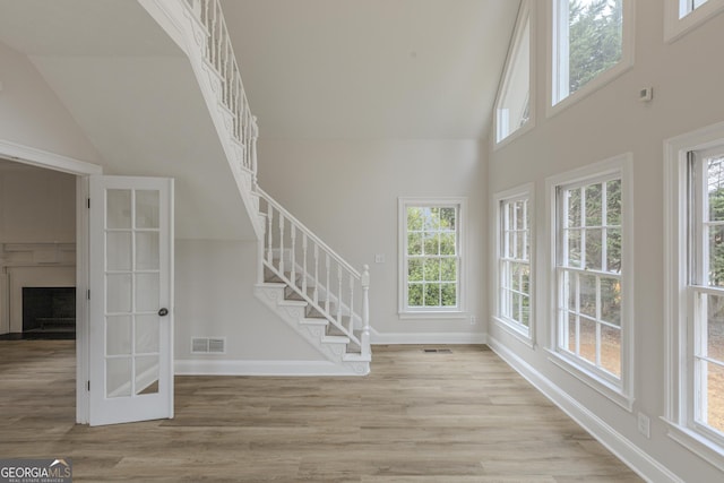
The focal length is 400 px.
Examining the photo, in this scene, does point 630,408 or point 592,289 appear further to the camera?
point 592,289

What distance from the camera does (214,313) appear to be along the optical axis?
4328mm

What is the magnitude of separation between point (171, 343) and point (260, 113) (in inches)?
125

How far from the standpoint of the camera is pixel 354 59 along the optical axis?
4711 mm

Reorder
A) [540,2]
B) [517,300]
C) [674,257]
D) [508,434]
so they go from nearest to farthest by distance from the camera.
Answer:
[674,257] < [508,434] < [540,2] < [517,300]

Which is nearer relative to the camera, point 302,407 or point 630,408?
point 630,408

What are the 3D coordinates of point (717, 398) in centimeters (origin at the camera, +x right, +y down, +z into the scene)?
(187, 83, 210)

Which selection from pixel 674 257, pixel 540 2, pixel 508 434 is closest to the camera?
pixel 674 257

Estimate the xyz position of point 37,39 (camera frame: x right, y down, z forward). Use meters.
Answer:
(-1.88, -1.18, 2.33)

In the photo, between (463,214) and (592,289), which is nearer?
(592,289)

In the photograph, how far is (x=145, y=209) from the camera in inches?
131

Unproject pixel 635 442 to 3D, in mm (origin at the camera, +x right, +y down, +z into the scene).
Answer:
(1748, 1288, 2564)

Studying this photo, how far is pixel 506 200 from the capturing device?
5051 mm

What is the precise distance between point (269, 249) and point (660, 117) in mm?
3487

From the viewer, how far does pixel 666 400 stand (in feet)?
7.52

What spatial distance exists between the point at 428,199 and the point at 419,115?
1.12 meters

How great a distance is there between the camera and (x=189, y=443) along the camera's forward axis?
287 cm

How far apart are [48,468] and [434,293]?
4.38 m

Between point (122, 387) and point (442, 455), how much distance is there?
265 centimetres

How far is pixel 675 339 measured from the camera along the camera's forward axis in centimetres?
224

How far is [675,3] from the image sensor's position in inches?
87.5

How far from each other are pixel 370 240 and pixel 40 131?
3.72 metres

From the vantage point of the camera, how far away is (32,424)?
3166 millimetres
